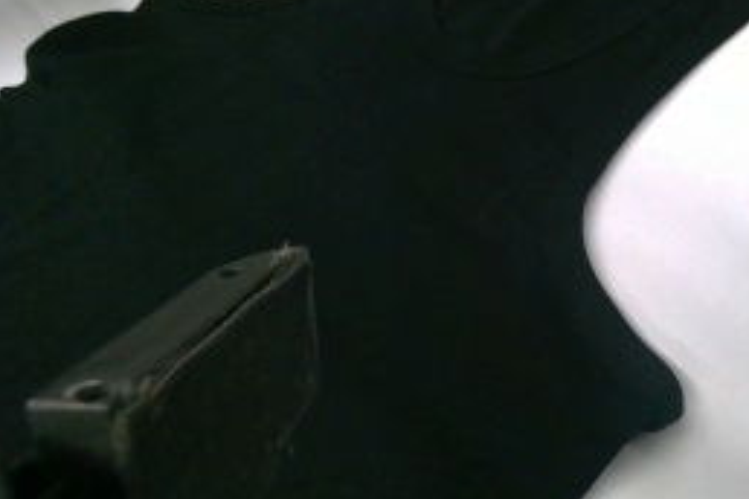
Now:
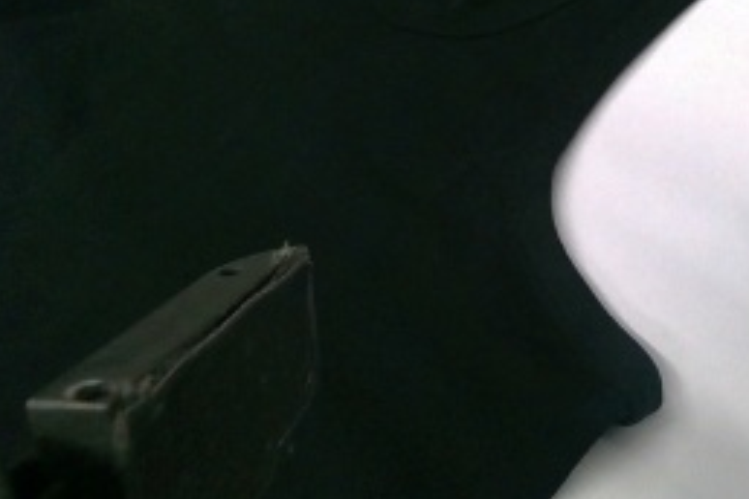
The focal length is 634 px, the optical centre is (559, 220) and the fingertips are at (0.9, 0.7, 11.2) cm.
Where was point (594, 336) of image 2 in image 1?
[621, 352]
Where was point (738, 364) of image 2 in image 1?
out of view
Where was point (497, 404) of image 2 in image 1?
[535, 410]
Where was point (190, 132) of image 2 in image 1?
[250, 158]
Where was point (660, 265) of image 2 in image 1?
[681, 291]
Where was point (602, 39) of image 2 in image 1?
[628, 83]
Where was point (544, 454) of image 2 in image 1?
[577, 455]
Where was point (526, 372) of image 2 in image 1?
[561, 382]
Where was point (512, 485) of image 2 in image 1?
[548, 483]
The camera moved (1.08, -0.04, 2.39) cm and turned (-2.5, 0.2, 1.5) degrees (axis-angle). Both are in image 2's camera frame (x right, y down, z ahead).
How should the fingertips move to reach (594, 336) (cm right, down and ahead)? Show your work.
In image 1: (621, 352)
Lens distortion: small
Corrected for the turn = (621, 352) rotated by (2.5, -0.2, -1.5) degrees = (621, 322)
Shift in x = 621 - 594 = 27 px
Pixels from centre = 621 - 559 = 62 px
Depth = (focal length × move right - pixels from centre × move ahead) / shift = (634 × 1.08 - 62 × 2.39) / 27 = (684.72 - 148.18) / 27 = 536.54 / 27 = 19.9 cm
Right of the camera = (x - centre x) × depth / focal length = (594 - 559) × 19.9 / 634 = 1.1 cm
Down from the camera = (y - centre y) × depth / focal length = (336 - 220) × 19.9 / 634 = 3.6 cm
From the fingertips = (right, down, depth) - fingertips = (1.1, 3.6, 19.9) - (0.9, 0.7, 11.2) = (0.2, 2.9, 8.7) cm
Would the fingertips close on that exact spot? no
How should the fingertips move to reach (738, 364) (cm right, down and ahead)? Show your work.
In image 1: out of view, so can't triangulate
Estimated depth ≈ 18.6 cm
Right of the camera = (x - centre x) × depth / focal length = (738 - 559) × 18.6 / 634 = 5.3 cm
Down from the camera = (y - centre y) × depth / focal length = (364 - 220) × 18.6 / 634 = 4.2 cm
From the fingertips = (right, down, depth) - fingertips = (5.3, 4.2, 18.6) - (0.9, 0.7, 11.2) = (4.4, 3.5, 7.4) cm
Would the fingertips close on that exact spot? no
